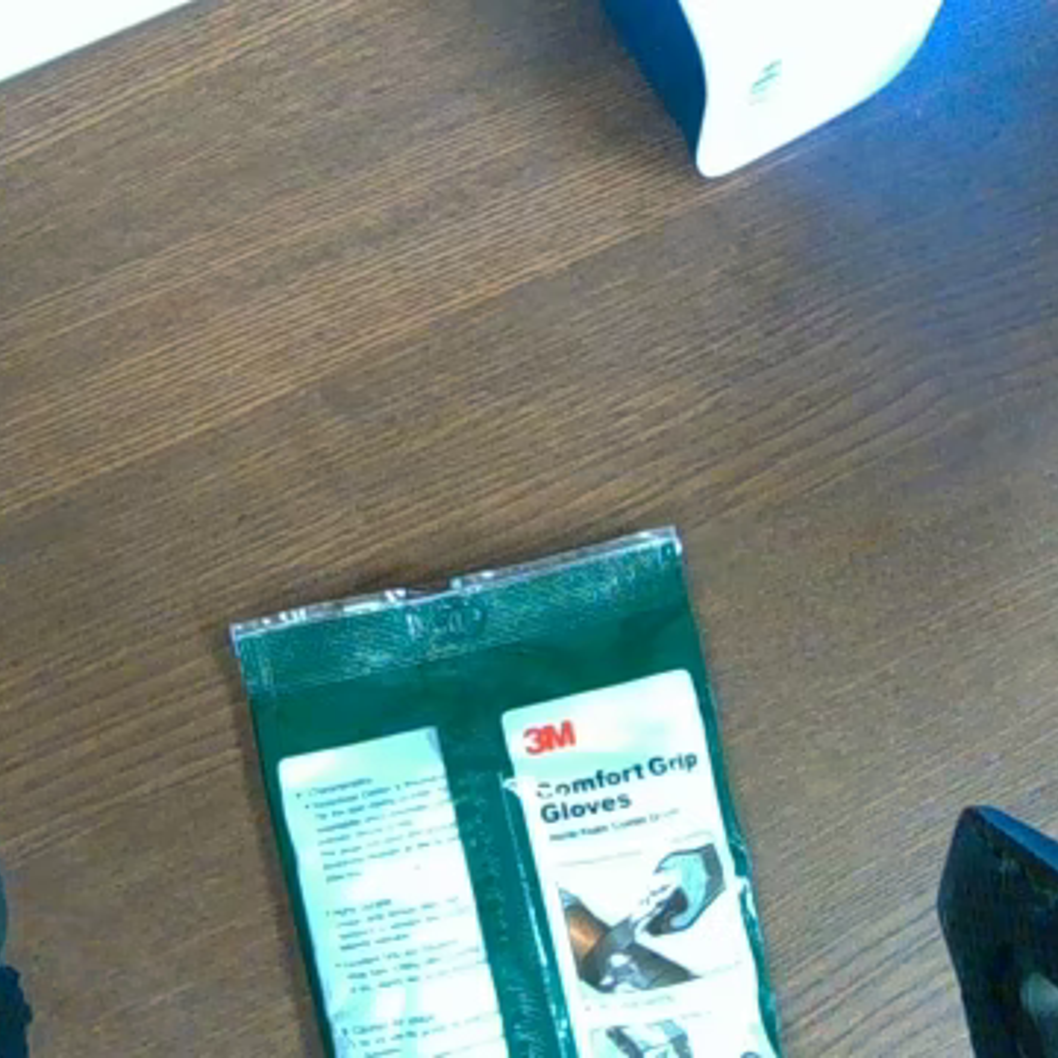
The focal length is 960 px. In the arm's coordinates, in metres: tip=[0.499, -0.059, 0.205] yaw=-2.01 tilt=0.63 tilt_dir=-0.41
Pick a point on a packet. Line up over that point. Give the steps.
Packet: at (512, 841)
Spot straight below the gripper: (487, 755)
Gap right in the picture ≈ 0.007 m
Gap up in the picture ≈ -0.025 m
Picture right, in the arm's axes = (cos(yaw), sin(yaw)) = (cos(-2.01), sin(-2.01)) = (-0.425, -0.905)
Picture up, in the arm's axes = (-sin(yaw), cos(yaw)) = (0.905, -0.425)
Move = gap right × picture right + gap up × picture up = 0.007 × (-0.425, -0.905) + (-0.025) × (0.905, -0.425) = (-0.026, 0.004) m
New position = tip + move = (0.499, -0.059) + (-0.026, 0.004) = (0.473, -0.055) m
Distance to move = √((-0.026)² + 0.004²) = 0.026 m
Lined up to begin with (within 0.02 m)? 0.026 ≥ 0.02, so no
